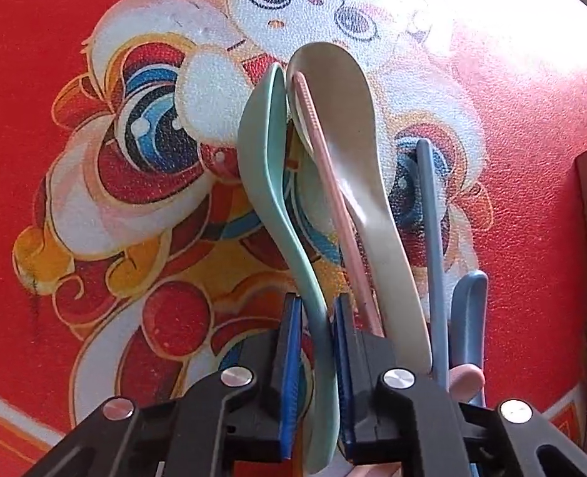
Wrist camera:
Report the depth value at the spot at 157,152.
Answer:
14.0 centimeters
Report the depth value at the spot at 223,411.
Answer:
6.8 centimeters
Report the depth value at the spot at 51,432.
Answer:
10.1 centimeters
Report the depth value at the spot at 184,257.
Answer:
13.3 centimeters
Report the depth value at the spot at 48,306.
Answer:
11.4 centimeters
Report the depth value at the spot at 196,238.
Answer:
13.6 centimeters
